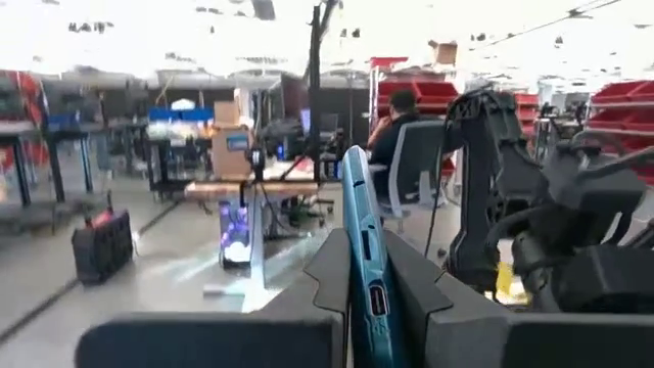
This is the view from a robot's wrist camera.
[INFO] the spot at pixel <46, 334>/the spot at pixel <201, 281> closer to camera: The spot at pixel <46, 334>
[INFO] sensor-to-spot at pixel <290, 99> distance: 10.7ft
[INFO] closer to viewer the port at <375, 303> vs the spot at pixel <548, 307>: The port at <375, 303>
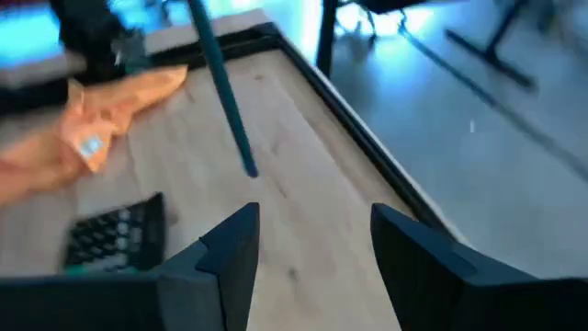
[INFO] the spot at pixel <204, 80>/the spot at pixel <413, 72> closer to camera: The spot at pixel <204, 80>
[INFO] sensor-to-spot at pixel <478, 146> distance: 5.3ft
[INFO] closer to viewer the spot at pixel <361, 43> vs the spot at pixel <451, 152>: The spot at pixel <451, 152>
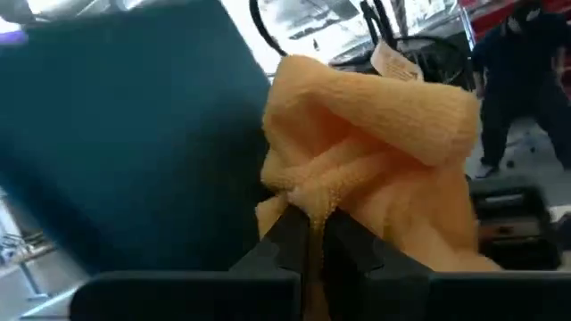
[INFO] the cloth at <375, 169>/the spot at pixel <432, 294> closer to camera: The spot at pixel <432, 294>
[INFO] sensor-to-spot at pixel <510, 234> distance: 0.5ft
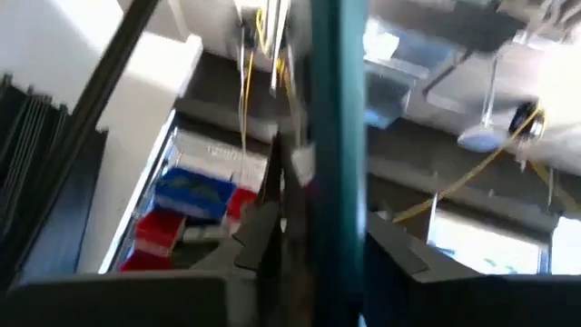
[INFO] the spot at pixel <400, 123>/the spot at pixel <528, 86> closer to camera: The spot at pixel <528, 86>
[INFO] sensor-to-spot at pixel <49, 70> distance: 8.0ft
